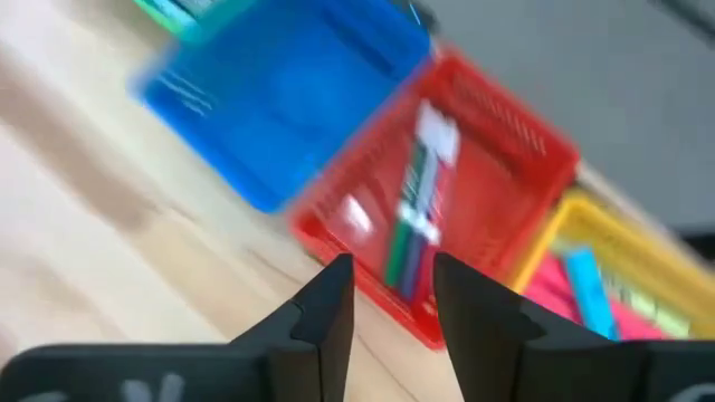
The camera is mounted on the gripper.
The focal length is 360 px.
Q: How far is the red bin seen at (480, 178) from pixel (684, 347), in centimeters? Answer in JSON.
A: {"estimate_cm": 24.9}
Q: Tell me the distance from the viewpoint to the red bin seen at (480, 178). Answer in centimeters. Answer in JSON.
A: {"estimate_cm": 27.4}
Q: Tell me which of pixel (675, 178) and the yellow bin seen at (609, 278) sits nearer to the lens. Answer in JSON.
A: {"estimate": "yellow bin seen at (609, 278)"}
Q: How far from pixel (581, 112) is the yellow bin seen at (609, 278), in centimeters? Answer in JSON.
A: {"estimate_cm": 118.6}
Q: Tell me the distance from the viewpoint to pixel (684, 347). Answer in centimeters. Answer in JSON.
A: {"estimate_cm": 3.5}
